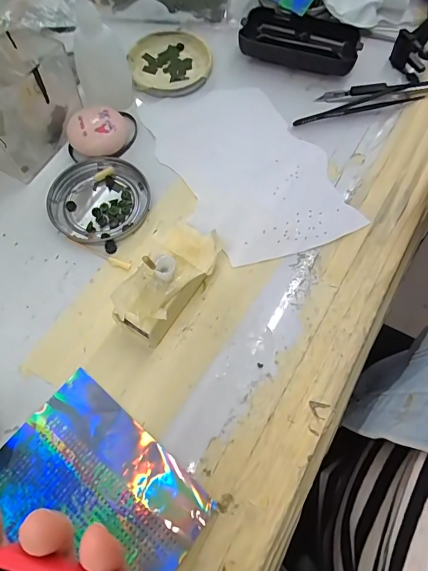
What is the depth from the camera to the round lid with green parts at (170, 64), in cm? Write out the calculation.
Edge pixels: (128, 61), (212, 61)
True span across the line of sight ≈ 8.2 cm
Span in the image = 212 - 128 = 84 px
Focal length ≈ 390 px
Distance from the camera = focal length * true span / span in the image = 390 * 8.2 / 84 = 38.1 cm
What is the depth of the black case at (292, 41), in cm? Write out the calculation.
Edge pixels: (239, 29), (357, 56)
True span across the line of sight ≈ 11.6 cm
Span in the image = sqrt((357 - 239)^2 + (56 - 29)^2) = 121 px
Distance from the camera = focal length * true span / span in the image = 390 * 11.6 / 121 = 37.4 cm
